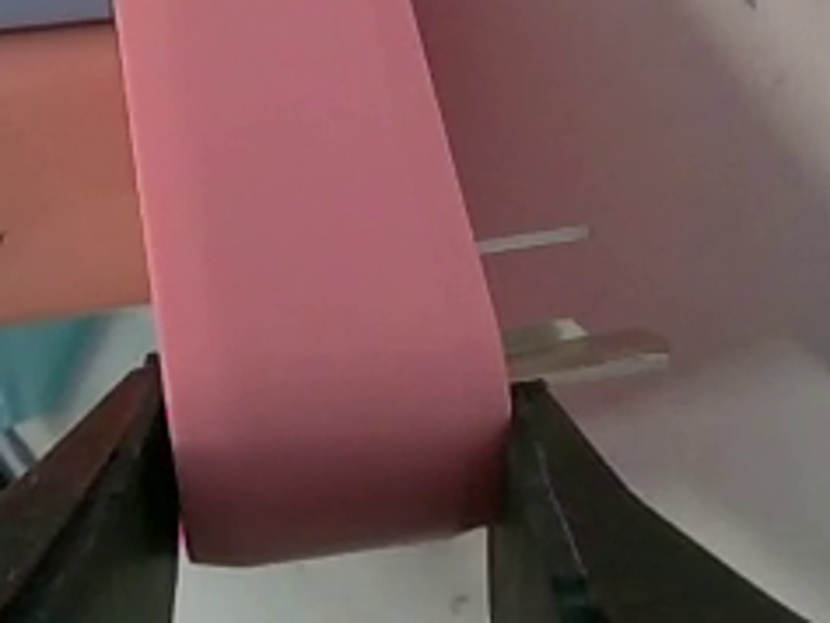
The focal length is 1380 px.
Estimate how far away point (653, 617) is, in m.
0.08
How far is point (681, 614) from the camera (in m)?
0.08
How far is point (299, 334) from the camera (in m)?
0.12
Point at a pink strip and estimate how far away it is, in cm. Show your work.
Position in the image: (316, 285)
Endpoints: (124, 72), (415, 31)
Span in the image = sqrt((415 - 124)^2 + (72 - 31)^2) = 294 px
True span ≈ 2.9 cm
Depth = focal length * true span / span in the image = 1380 * 2.9 / 294 = 13.6 cm
